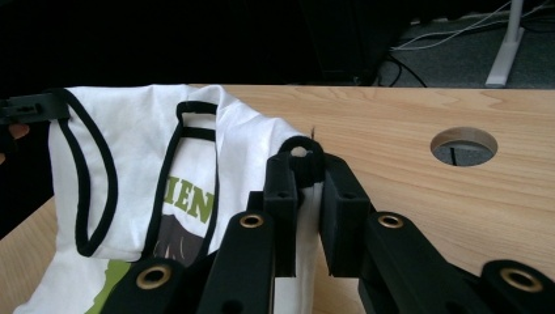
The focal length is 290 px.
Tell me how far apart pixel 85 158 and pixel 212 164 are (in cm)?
13.0

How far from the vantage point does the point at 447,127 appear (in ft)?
0.887

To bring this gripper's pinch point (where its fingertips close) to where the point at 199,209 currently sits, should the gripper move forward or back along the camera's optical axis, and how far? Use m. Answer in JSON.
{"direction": "forward", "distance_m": 0.098}

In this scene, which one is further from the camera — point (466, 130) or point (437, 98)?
point (437, 98)

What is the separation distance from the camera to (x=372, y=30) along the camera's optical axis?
1494 millimetres

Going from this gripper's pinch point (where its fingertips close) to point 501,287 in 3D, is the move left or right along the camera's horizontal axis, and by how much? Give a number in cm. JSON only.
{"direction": "right", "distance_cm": 3.2}

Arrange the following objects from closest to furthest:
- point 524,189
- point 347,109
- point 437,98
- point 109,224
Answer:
point 524,189
point 109,224
point 437,98
point 347,109

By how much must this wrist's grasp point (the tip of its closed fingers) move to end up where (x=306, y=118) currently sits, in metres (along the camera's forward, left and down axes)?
(0.257, -0.030, -0.056)

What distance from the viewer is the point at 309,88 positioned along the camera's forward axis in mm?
420

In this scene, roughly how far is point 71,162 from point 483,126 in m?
0.373

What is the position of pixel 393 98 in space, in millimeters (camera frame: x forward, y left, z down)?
(332, -136, -68)

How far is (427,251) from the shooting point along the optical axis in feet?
0.194

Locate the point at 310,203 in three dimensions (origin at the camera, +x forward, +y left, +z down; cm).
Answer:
(9.3, -1.1, 1.5)

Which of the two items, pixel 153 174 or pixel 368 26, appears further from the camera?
pixel 368 26

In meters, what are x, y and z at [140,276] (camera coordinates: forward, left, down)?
(0.054, 0.026, 0.023)

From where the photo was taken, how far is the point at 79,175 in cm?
24.9

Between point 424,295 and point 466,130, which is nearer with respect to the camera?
point 424,295

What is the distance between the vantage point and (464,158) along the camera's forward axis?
256 millimetres

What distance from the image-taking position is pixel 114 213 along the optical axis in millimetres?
255

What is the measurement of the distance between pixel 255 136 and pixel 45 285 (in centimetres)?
32.4

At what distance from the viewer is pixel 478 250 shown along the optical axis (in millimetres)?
188

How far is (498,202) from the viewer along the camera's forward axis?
0.205 m

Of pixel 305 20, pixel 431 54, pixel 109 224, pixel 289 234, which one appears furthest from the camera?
pixel 431 54

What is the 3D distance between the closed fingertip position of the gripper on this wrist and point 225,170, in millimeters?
77

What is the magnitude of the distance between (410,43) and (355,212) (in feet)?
6.518

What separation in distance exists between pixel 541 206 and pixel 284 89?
0.335m

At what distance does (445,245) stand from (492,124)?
0.131m
